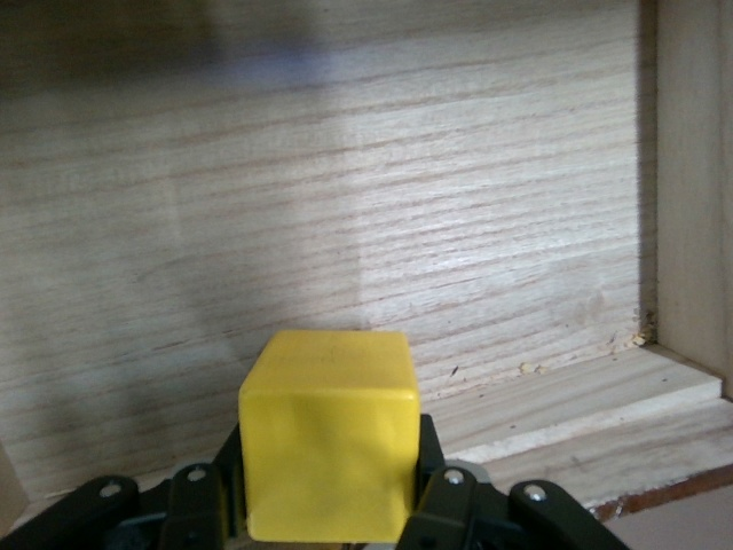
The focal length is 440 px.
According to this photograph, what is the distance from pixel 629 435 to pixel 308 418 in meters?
0.135

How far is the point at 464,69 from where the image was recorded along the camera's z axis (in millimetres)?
171

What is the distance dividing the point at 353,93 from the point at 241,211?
0.062 m

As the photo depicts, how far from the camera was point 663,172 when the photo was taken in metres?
0.191

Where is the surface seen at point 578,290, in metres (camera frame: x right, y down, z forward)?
(0.097, 0.006, 0.204)

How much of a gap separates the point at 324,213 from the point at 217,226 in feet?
0.137

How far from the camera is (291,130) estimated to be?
0.544ft

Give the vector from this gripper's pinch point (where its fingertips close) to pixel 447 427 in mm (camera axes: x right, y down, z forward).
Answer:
(44, 4, 23)

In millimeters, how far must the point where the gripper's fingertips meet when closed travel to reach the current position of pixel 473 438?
56

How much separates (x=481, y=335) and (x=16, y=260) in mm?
188

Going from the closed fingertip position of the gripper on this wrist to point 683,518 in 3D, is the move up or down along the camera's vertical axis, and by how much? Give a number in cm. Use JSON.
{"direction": "down", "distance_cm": 9.7}

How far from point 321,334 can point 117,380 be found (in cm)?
8.8

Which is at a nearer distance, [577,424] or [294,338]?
[294,338]

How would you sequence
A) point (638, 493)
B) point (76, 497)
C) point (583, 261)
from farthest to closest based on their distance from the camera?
point (583, 261)
point (638, 493)
point (76, 497)

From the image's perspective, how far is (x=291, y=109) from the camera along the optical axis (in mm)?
164

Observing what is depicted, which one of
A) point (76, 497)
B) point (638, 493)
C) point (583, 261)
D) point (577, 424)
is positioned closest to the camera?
point (76, 497)

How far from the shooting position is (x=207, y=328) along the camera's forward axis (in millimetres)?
179

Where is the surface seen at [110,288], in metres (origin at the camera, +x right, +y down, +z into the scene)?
(-0.100, 0.004, 0.170)

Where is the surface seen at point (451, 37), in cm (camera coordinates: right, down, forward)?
(3.1, -9.1, 16.7)

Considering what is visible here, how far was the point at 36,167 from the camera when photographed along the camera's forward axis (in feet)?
0.511

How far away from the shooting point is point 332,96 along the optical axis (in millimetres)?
165

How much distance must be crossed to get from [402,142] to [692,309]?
0.482ft

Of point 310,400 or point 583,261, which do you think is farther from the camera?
point 583,261

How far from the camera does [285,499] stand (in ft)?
0.404

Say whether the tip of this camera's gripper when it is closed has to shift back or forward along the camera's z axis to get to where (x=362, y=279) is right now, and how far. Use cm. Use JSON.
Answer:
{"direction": "forward", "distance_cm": 2.1}

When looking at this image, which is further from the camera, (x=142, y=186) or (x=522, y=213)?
(x=522, y=213)

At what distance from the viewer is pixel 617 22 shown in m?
0.177
